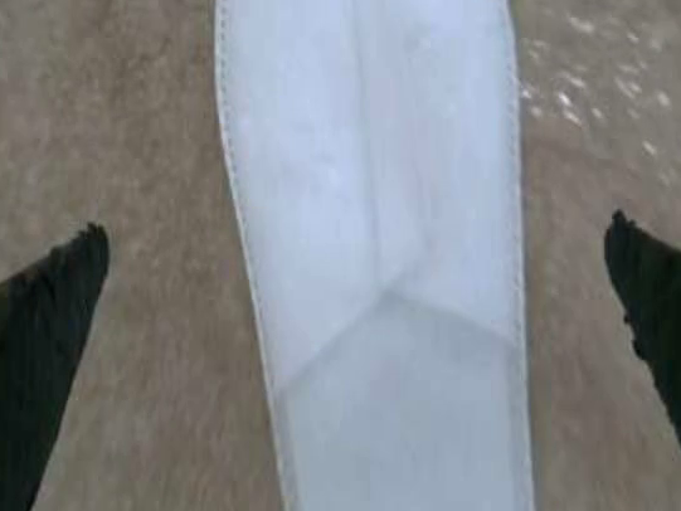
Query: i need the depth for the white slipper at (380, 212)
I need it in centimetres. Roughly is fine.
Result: 22
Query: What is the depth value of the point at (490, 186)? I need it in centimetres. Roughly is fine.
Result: 22
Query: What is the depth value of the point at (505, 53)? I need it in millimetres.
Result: 227
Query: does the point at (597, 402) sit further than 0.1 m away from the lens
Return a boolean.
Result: true
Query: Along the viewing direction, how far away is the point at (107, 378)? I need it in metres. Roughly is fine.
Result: 0.24
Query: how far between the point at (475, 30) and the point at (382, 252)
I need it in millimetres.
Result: 69
